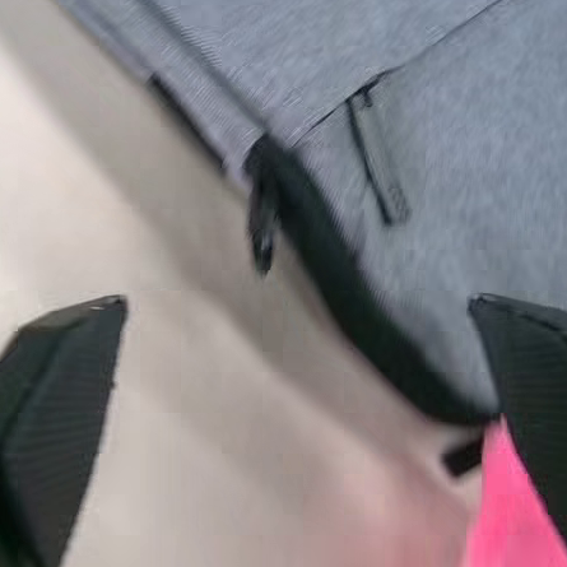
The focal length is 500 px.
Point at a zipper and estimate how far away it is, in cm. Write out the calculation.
Position in the image: (368, 133)
Edge pixels: (358, 92), (396, 223)
Size in the image = √((396 − 358)² + (223 − 92)²) = 136 px
True size ≈ 3.5 cm
Depth = focal length × true size ÷ size in the image = 500 × 3.5 ÷ 136 = 12.9 cm
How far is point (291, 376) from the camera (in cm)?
13.8
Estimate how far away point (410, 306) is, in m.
0.120
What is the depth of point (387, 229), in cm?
12.1
